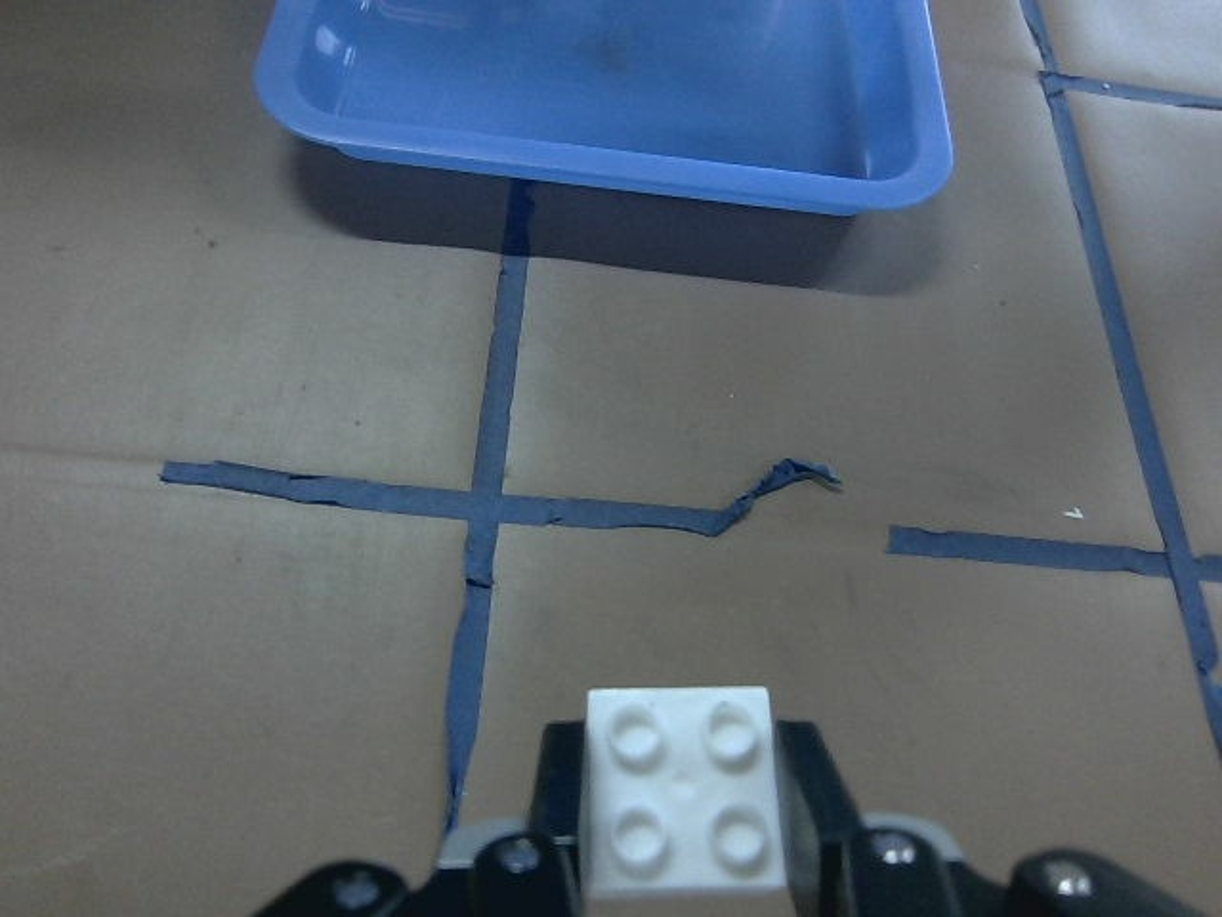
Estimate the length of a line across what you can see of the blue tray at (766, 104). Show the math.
True span ≈ 25.6 cm
Edges: (268, 106), (944, 106)
Apparent span = 944 - 268 = 676 px
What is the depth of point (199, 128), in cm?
35.0
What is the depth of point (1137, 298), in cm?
36.1
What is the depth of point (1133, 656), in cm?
28.8
